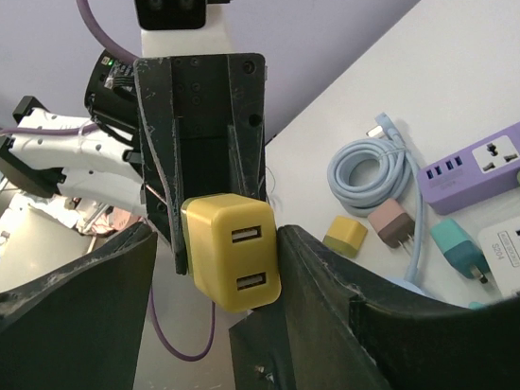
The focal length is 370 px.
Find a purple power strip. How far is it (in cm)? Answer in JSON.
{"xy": [479, 172], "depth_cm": 36.8}
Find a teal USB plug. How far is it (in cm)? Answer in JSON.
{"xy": [458, 248], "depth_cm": 33.9}
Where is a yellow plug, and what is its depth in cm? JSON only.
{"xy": [229, 227], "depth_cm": 13.5}
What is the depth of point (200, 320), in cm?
65.5
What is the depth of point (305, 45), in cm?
70.5
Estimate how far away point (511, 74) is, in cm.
42.5
